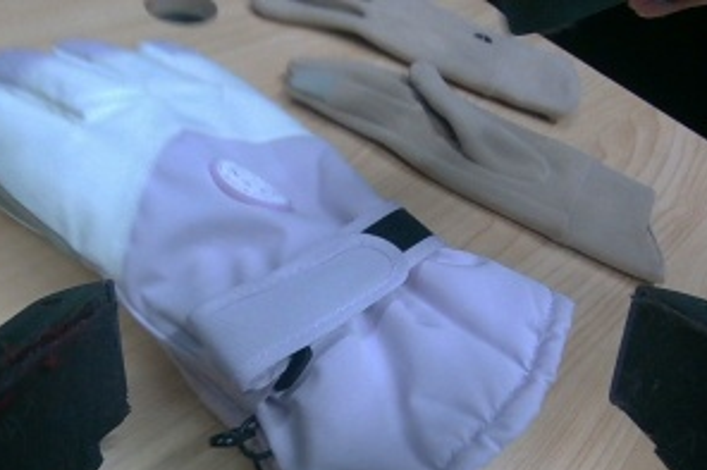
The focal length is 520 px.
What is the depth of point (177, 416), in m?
0.195
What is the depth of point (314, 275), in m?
0.152
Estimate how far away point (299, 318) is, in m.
0.141
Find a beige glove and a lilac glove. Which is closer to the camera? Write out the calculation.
Beige glove: at (521, 172), depth: about 30.3 cm
Lilac glove: at (364, 344), depth: about 15.1 cm
Comparison: 15.1 < 30.3
Closer to the camera: lilac glove
